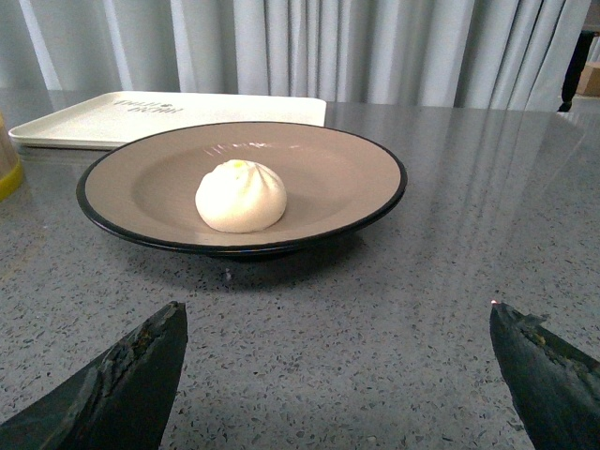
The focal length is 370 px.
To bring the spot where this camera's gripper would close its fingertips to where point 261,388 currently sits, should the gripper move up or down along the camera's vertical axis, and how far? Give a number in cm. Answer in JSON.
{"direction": "down", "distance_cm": 4.9}

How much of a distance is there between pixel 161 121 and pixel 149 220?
1.272 ft

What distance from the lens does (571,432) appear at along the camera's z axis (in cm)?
7.4

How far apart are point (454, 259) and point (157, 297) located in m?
0.197

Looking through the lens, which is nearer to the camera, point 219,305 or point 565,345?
point 565,345

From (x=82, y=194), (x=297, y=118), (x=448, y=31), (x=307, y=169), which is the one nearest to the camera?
(x=82, y=194)

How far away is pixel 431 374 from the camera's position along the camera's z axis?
17.5 centimetres

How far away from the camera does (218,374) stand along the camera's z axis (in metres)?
0.174

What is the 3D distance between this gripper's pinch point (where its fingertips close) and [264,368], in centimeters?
9.2

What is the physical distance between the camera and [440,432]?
0.151 m

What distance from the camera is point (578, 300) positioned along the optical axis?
22.4 centimetres

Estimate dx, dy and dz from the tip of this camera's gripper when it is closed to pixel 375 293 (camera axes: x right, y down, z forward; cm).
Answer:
(3.7, 1.6, 12.5)

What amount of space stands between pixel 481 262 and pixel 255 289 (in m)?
0.156

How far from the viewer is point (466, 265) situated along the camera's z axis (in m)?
0.253

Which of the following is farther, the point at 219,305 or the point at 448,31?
the point at 448,31

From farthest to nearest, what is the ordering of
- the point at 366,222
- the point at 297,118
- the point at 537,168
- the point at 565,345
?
the point at 297,118 > the point at 537,168 > the point at 366,222 > the point at 565,345

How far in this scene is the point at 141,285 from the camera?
9.06 inches

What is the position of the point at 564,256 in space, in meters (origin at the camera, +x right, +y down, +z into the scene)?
(0.189, 0.019, 0.264)

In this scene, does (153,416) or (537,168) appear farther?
(537,168)

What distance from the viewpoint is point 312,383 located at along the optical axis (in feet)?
0.558

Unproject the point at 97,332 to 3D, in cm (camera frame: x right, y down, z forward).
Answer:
(-10.7, 5.4, 19.6)

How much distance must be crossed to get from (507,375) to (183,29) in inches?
28.45

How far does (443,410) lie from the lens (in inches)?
6.27

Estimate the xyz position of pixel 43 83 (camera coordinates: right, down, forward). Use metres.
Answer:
(-0.533, -0.302, 0.767)

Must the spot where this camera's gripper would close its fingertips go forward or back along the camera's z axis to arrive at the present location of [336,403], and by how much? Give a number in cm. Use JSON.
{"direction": "forward", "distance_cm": 6.2}

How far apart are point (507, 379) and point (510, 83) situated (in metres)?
0.724

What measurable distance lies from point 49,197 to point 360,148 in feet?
0.935
